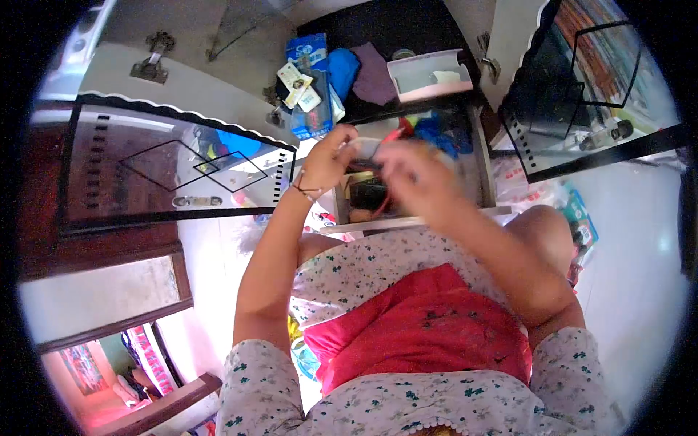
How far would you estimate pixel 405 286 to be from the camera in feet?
1.261

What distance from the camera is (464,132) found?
51.2 centimetres

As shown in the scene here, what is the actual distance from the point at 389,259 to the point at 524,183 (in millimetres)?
474

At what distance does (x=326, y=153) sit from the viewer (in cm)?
30.8

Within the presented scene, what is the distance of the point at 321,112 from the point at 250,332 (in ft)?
1.333

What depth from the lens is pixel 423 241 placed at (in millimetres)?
472

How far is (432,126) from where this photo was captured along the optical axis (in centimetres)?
52.5

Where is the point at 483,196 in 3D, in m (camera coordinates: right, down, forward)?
(0.334, -0.070, 0.514)

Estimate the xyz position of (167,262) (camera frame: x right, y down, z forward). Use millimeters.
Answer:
(-1288, 269, 1107)

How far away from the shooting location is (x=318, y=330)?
1.135ft

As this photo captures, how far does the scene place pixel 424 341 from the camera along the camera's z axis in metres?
0.268

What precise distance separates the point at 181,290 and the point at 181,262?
20.1 cm

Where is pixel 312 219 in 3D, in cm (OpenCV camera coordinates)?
(-13.9, -1.1, 71.1)

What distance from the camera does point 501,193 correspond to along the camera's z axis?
57.1 cm

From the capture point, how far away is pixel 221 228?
1.046 metres
